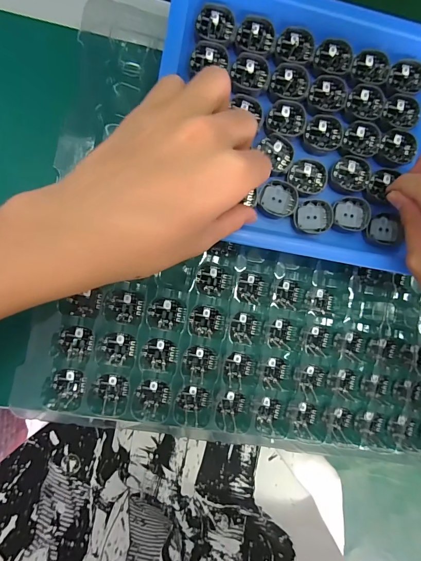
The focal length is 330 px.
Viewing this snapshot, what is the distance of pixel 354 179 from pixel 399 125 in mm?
53

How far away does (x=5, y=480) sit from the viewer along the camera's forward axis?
0.747ft

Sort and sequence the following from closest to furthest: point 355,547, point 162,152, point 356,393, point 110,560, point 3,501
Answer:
1. point 162,152
2. point 3,501
3. point 110,560
4. point 356,393
5. point 355,547

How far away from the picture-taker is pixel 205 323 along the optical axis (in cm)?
27.1

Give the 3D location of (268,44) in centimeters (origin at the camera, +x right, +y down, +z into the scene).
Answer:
(4.2, -17.0, 24.1)

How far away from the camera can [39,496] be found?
0.24 m

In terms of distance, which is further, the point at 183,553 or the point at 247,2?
the point at 183,553

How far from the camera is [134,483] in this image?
29.8 cm

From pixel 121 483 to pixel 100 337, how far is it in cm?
13.7

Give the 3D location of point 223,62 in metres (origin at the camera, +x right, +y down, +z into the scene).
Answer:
(0.009, -0.156, 0.238)

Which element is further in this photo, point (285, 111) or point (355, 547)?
point (355, 547)

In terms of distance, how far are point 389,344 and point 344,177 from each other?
0.483 feet

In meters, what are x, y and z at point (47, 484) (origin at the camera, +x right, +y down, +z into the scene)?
(-0.122, 0.153, 0.251)

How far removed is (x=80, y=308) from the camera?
10.12 inches

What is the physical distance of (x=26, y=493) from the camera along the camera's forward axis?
0.758ft

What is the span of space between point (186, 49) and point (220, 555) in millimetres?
385

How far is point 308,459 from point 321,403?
136mm

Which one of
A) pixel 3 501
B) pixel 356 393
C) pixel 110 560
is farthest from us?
pixel 356 393

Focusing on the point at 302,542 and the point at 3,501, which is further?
the point at 302,542

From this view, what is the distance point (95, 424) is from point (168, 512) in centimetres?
10.1

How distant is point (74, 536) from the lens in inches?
9.51

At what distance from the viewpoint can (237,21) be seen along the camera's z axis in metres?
0.24

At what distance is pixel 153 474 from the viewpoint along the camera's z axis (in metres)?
0.32
